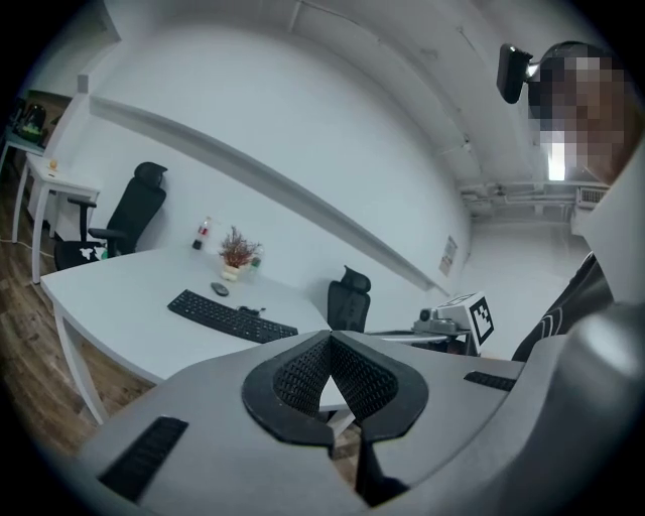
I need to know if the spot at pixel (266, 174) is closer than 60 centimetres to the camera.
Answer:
No.
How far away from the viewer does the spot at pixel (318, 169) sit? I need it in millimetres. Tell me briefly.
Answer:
The spot at pixel (318, 169) has a depth from the camera of 1027 millimetres.
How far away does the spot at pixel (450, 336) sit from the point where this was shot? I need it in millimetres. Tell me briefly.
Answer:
In camera coordinates, the spot at pixel (450, 336) has a depth of 143 millimetres.
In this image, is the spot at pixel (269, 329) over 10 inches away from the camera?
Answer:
Yes.
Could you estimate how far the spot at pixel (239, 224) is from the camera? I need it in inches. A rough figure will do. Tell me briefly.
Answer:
Relative to the camera, the spot at pixel (239, 224) sits at a depth of 40 inches.
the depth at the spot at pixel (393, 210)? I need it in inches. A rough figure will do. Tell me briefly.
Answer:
The distance between the lens and the spot at pixel (393, 210) is 53 inches.
